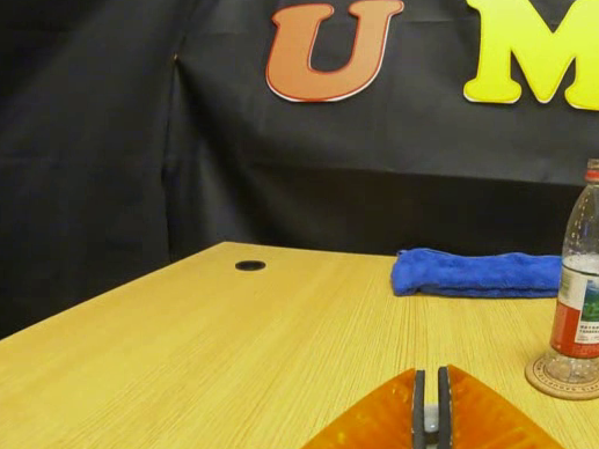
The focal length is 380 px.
the point at [402, 425] distance from lens: 10.4 centimetres
distance camera to the point at [329, 418]: 24.6 centimetres
depth of the point at [372, 168]: 71.7 centimetres
